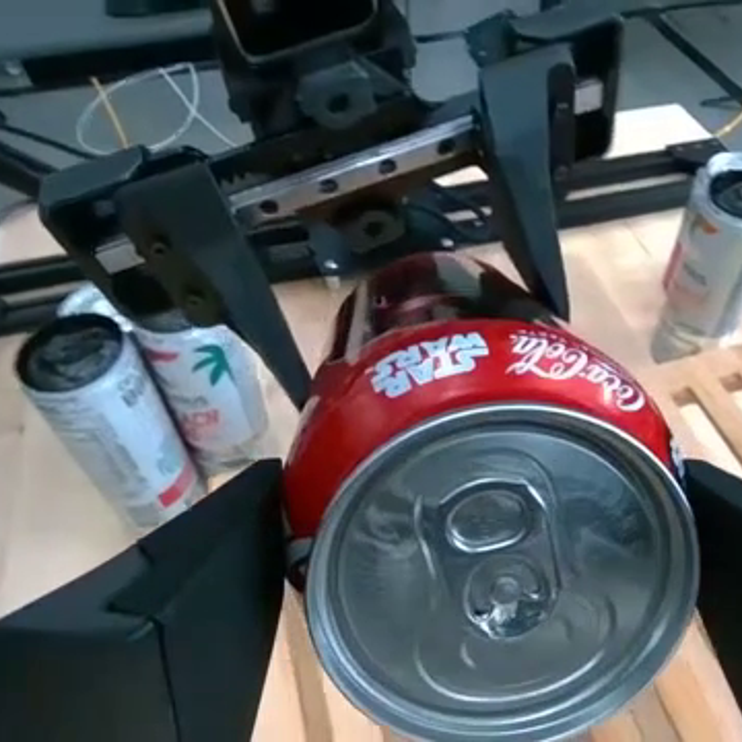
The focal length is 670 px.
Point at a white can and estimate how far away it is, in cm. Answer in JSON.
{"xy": [85, 382], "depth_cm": 33.6}
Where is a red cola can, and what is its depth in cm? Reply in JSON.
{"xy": [489, 506], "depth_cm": 9.0}
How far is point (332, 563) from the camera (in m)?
0.089
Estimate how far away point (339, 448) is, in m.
0.089
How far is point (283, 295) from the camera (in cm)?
59.2
